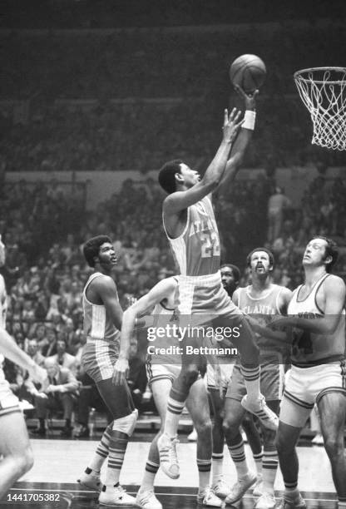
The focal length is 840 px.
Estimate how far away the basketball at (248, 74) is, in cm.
630.1
